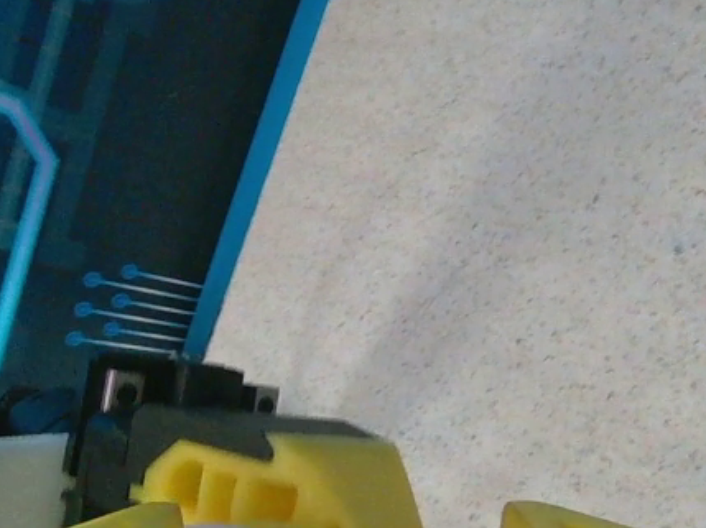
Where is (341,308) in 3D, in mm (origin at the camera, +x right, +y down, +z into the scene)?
(-11, 41, 584)

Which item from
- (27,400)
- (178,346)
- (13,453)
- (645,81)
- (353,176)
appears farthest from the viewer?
(178,346)

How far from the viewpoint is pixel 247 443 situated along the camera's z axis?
13.0cm

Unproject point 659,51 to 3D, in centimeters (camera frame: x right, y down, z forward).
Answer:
(19.0, -13.2, 41.0)

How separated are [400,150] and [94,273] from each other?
38.8 cm

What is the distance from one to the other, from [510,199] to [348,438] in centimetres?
36.2

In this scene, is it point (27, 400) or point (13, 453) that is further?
point (27, 400)

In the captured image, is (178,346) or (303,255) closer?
(303,255)

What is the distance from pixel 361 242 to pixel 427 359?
0.137 meters

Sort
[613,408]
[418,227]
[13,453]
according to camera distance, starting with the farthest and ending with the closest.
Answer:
[418,227], [613,408], [13,453]

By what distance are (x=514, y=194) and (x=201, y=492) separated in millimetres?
380

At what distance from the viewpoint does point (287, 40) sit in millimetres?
779

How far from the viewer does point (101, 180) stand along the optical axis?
27.61 inches

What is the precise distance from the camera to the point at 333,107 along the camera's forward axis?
0.662 meters

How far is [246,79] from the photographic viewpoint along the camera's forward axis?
2.514ft

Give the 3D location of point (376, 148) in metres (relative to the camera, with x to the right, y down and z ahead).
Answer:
(0.021, -0.105, 0.597)

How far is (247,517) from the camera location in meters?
0.128

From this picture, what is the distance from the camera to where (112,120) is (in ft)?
2.267

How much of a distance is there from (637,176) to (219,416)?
0.344m

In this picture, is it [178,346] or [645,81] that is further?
[178,346]

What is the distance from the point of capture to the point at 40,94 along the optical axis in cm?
64.4

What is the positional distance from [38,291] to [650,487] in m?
0.622

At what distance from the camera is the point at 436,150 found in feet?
1.763
